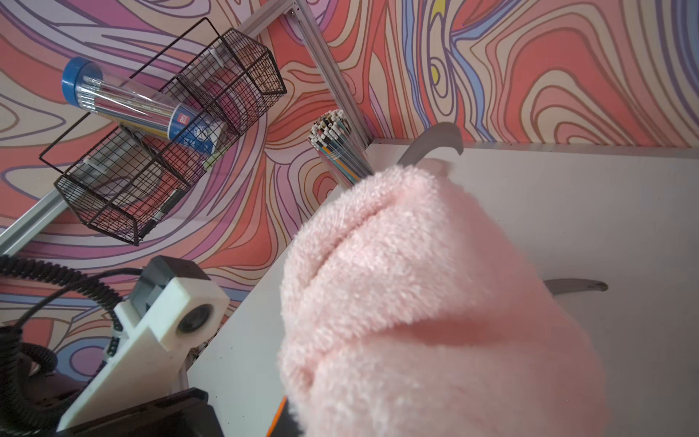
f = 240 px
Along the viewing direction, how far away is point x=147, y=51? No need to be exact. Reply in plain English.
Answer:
Estimated at 45 centimeters.
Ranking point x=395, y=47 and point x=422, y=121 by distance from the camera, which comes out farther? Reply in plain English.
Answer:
It's point x=422, y=121.
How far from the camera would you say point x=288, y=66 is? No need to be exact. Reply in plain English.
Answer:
I'd estimate 59 centimeters.
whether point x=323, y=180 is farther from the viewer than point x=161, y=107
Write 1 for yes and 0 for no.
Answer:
1
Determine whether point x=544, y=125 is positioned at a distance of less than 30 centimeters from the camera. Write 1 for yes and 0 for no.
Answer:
0
